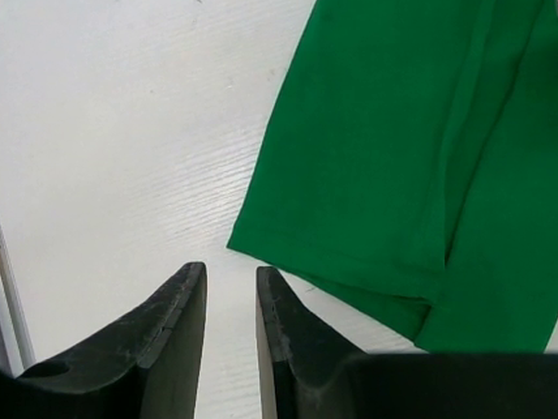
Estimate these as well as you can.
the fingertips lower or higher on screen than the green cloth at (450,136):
lower
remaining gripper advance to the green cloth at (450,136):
17.2 centimeters
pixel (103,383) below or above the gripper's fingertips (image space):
below
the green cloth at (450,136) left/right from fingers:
13.7 centimeters to the right
